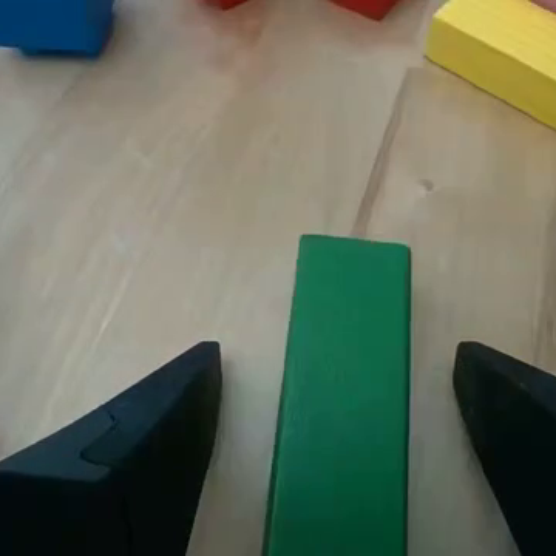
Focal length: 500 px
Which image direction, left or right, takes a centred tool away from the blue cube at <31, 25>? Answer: right
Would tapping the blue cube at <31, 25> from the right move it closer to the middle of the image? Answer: no
